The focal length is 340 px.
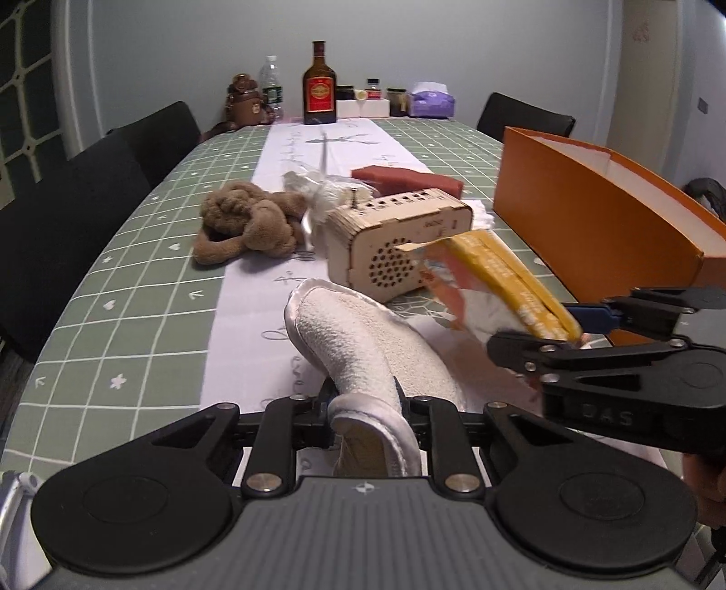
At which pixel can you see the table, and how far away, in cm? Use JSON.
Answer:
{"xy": [135, 290], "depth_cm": 28.1}

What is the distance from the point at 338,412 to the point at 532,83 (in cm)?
145.3

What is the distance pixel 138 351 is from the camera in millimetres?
224

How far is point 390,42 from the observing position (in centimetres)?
87.0

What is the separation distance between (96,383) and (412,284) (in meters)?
0.270

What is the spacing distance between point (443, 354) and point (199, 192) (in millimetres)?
449

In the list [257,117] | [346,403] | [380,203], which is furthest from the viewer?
[257,117]

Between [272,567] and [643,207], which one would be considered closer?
[272,567]

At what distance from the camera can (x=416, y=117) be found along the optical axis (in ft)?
3.253

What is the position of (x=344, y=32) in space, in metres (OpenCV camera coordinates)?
(-0.069, -0.865, 0.825)

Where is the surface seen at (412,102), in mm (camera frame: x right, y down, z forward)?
(153, -652, 958)

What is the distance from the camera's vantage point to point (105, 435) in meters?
0.164

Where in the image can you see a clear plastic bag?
(317, 191)

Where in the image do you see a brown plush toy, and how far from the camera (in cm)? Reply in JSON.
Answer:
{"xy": [247, 222], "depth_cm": 31.3}

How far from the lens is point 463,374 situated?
0.219 m

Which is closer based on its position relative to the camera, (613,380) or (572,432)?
(572,432)

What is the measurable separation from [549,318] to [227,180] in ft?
1.693

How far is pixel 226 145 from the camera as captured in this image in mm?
709

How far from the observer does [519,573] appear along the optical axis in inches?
1.36

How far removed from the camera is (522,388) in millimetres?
208
